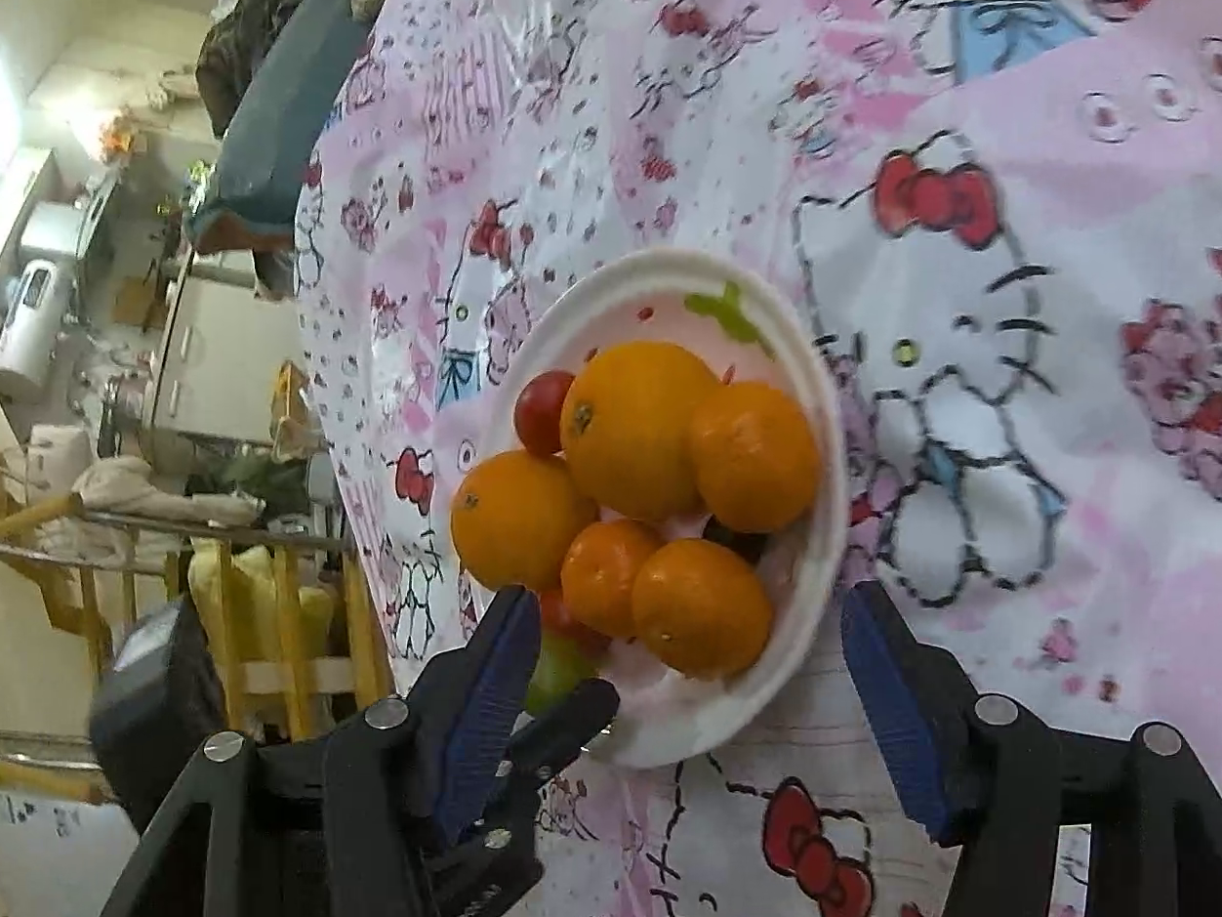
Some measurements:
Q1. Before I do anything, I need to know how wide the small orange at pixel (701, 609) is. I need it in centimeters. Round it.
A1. Roughly 4 cm

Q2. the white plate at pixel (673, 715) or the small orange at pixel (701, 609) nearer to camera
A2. The small orange

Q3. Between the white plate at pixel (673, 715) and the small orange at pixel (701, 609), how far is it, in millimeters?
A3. Roughly 54 mm

